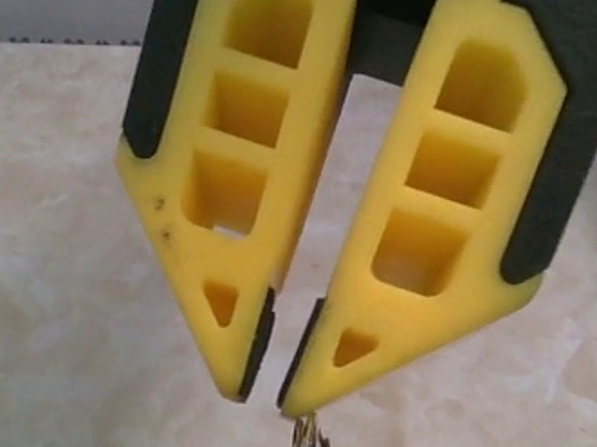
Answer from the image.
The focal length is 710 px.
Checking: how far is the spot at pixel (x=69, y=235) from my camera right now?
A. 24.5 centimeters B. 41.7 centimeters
B
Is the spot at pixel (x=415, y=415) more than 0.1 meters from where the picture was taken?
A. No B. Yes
B
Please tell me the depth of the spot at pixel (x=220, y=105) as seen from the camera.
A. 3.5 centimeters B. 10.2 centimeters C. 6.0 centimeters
B
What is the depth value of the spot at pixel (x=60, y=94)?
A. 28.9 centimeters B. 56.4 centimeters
B
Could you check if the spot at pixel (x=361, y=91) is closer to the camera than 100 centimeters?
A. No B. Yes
B
